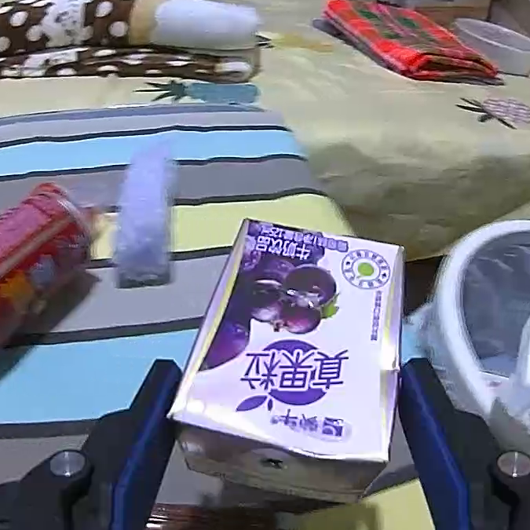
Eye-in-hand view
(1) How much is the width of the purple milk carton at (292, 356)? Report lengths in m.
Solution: 0.050 metres
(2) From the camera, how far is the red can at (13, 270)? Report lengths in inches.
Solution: 7.5 inches
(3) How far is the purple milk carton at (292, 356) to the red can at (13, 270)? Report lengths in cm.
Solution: 14.5 centimetres
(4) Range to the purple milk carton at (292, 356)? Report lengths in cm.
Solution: 11.6 centimetres
